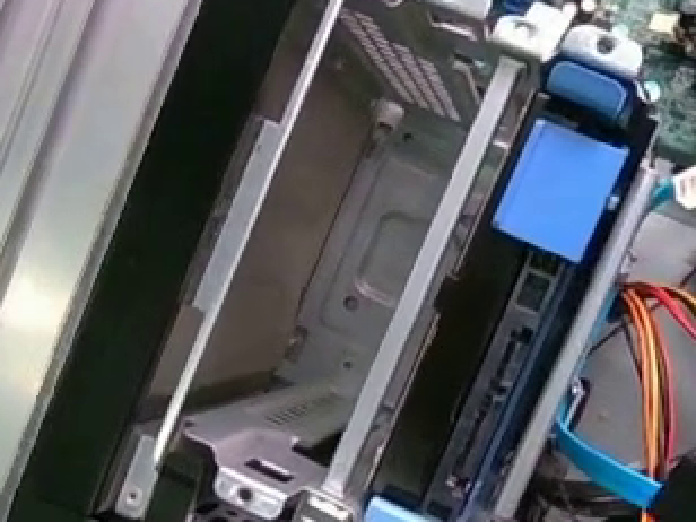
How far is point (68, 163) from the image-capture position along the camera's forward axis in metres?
0.403

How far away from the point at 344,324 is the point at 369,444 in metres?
0.157

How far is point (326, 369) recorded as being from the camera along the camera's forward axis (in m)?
0.366

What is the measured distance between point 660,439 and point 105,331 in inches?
6.72

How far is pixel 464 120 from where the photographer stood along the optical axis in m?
0.335

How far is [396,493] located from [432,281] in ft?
0.165

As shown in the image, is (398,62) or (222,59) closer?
(222,59)

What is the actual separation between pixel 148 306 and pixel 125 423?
1.06 inches

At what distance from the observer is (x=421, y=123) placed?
1.171ft

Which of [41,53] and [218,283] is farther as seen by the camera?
[41,53]

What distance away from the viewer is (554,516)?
0.293 metres

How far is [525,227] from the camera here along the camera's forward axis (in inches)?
7.76

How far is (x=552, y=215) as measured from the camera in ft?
0.644

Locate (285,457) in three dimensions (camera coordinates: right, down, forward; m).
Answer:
(-0.017, 0.053, 0.239)

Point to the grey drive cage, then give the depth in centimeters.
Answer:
[373, 145], 36.3 centimeters

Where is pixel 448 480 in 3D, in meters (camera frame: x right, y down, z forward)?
(0.023, 0.051, 0.203)

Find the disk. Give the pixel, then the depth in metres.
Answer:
[557, 193], 0.196 metres

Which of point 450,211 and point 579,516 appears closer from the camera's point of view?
point 450,211

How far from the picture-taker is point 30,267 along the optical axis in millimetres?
406
